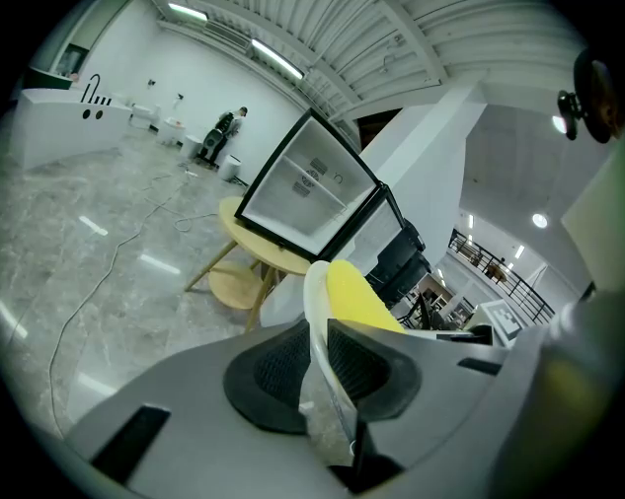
deeper of the spot at pixel [209, 129] and the spot at pixel [375, 118]: The spot at pixel [209, 129]
farther one between the spot at pixel [195, 184] and the spot at pixel [373, 255]: The spot at pixel [195, 184]
real distance the spot at pixel [214, 292] to the spot at pixel [373, 255]: 3.1 ft
the spot at pixel [270, 151] camera distance: 10.5 ft
viewer distance to the spot at pixel [214, 292]: 2.4 ft
depth of the spot at pixel [244, 296]: 2.7 ft
real distance the spot at pixel [244, 296] to the spot at pixel [375, 118]: 10.7 ft
